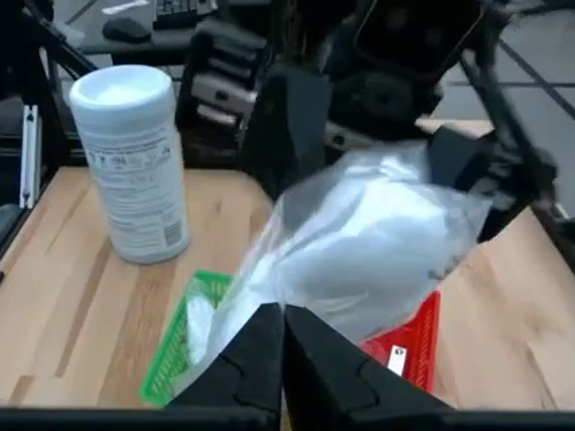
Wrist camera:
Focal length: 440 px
The white canister has a width of 9.7 centimeters.
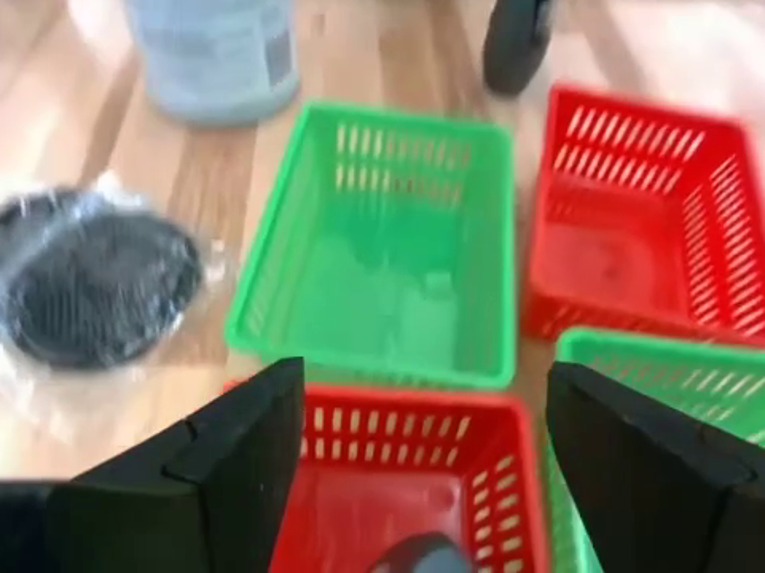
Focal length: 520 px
The green basket near (373,295) has a width of 11.4 centimeters.
